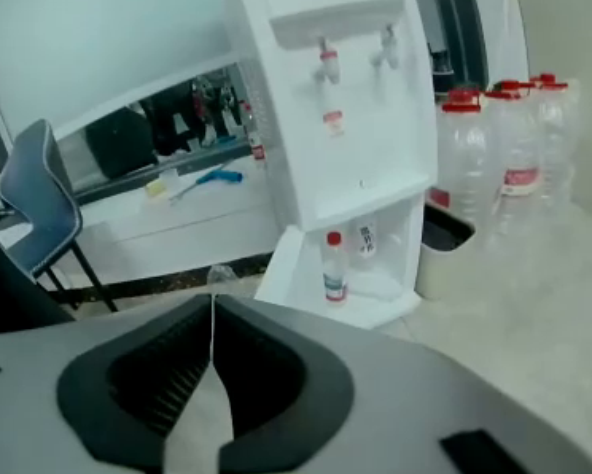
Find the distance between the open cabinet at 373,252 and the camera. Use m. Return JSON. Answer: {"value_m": 0.72}
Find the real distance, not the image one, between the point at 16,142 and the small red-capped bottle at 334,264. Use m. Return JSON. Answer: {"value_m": 1.17}
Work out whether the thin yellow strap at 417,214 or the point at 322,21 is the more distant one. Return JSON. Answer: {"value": null}
